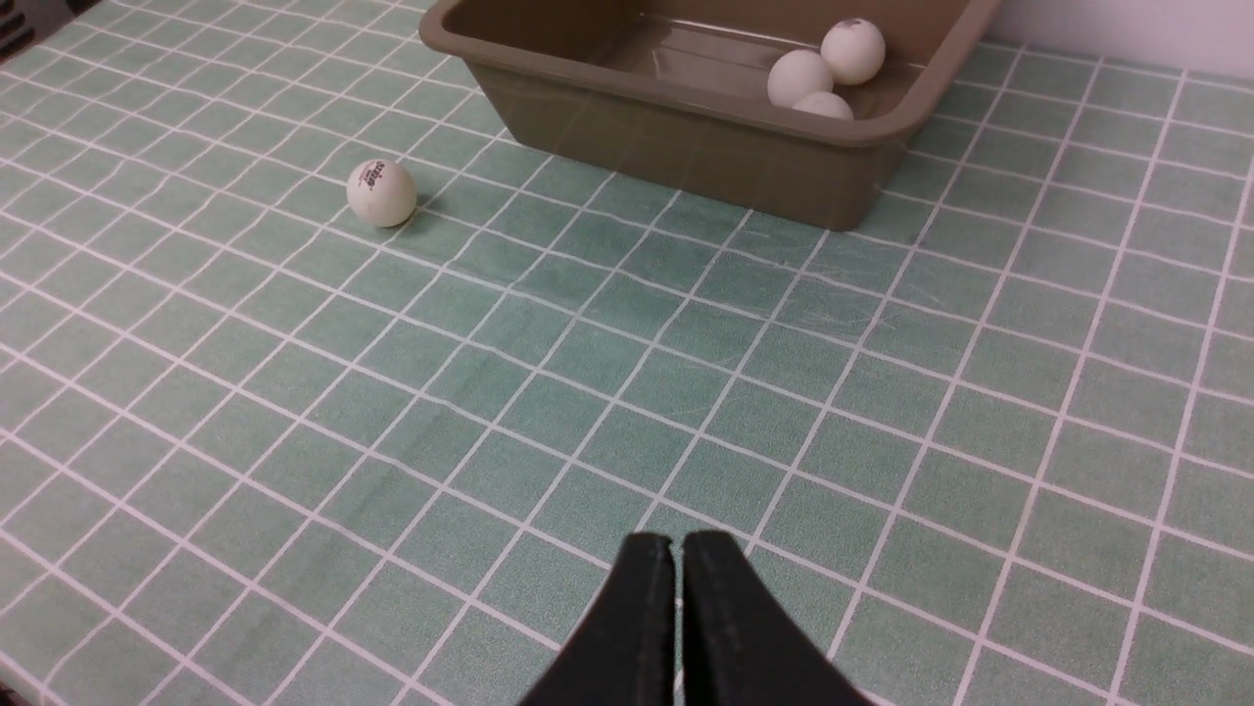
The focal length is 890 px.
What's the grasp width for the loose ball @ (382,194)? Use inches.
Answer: Somewhere near 1.7 inches.
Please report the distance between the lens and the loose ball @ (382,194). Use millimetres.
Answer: It's about 547 millimetres away.
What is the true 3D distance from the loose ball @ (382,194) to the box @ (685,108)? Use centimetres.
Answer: Around 20.4 centimetres.
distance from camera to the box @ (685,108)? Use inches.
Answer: It's about 18.0 inches away.
